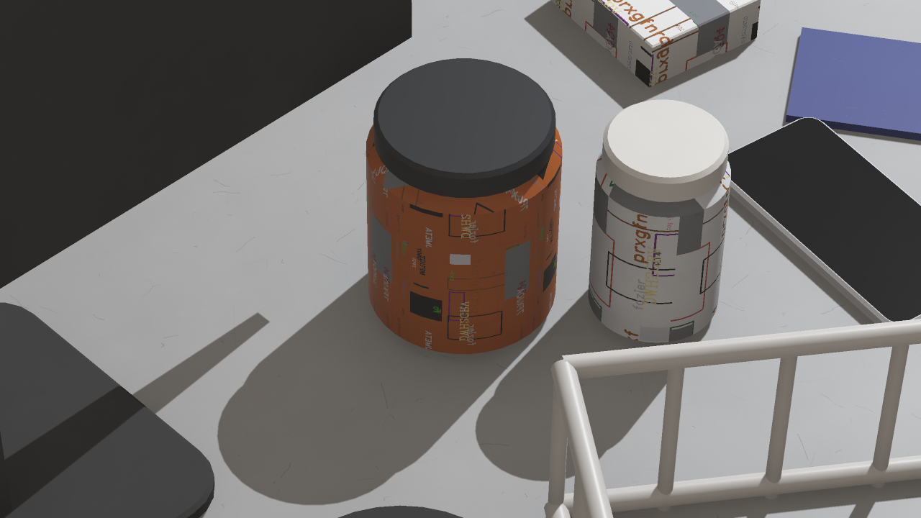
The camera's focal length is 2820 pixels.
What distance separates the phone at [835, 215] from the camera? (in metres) Around 1.37 meters.
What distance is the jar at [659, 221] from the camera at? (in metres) Around 1.26 meters.
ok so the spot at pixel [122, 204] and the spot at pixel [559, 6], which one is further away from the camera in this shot The spot at pixel [559, 6].
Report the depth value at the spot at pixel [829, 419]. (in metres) Around 1.28 meters.
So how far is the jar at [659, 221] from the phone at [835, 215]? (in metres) Around 0.15 meters.
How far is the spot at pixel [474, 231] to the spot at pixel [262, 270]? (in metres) Around 0.14 meters.
